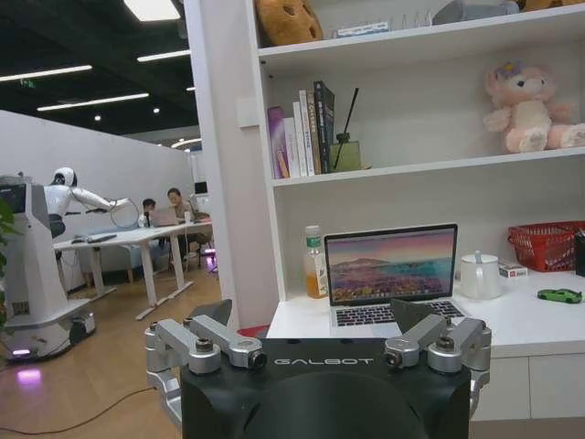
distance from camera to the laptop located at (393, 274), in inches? 33.6 inches
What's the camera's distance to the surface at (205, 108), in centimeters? 121.0 centimeters
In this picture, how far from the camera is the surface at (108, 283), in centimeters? 475.6 centimeters
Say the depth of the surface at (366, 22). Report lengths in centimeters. 113.5 centimeters
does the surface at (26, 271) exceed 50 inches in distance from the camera yes
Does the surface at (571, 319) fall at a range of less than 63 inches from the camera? yes
